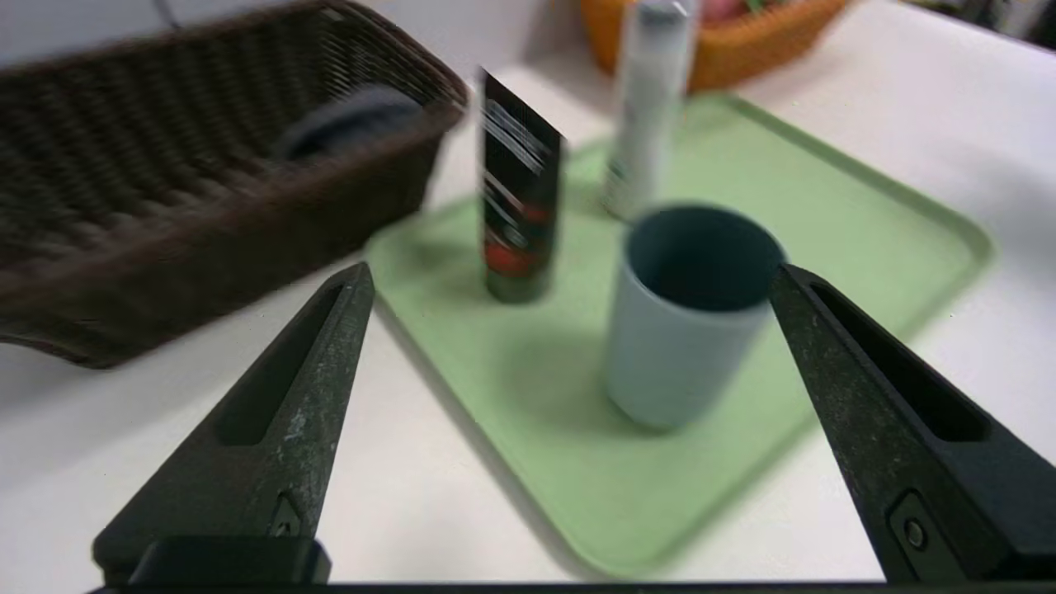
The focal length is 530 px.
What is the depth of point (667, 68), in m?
0.303
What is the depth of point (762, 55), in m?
0.493
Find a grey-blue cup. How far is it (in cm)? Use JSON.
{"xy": [702, 258], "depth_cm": 26.4}
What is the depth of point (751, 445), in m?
0.280
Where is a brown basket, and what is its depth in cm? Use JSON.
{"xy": [162, 225], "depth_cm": 24.0}
